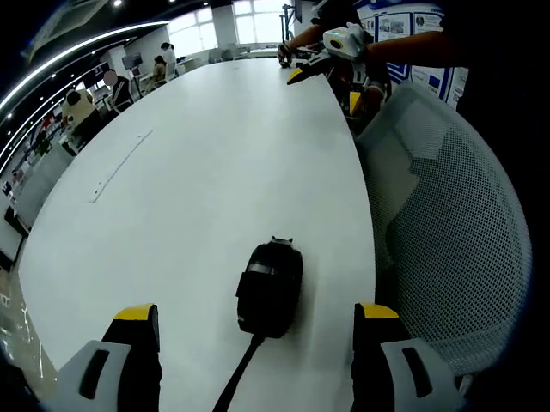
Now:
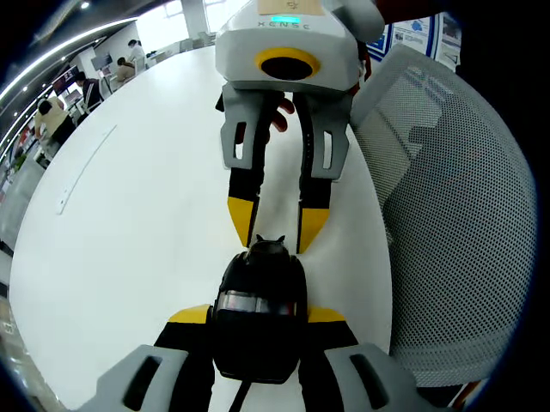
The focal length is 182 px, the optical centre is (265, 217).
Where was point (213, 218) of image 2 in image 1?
[242, 221]
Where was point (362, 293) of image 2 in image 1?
[352, 292]
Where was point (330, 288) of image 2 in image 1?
[327, 284]
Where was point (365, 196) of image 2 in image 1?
[364, 216]
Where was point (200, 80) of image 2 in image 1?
[232, 96]
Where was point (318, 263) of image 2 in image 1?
[319, 263]
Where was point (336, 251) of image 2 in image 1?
[335, 257]
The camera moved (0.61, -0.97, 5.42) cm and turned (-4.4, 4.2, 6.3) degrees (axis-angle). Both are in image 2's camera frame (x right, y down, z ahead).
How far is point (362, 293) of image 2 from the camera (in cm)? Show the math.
Same point in image 1: (352, 292)
Lens distortion: too large to triangulate
Depth ≈ 14.4 cm
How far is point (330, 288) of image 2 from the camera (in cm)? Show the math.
Same point in image 1: (327, 284)
Lens distortion: too large to triangulate
Depth ≈ 15.0 cm
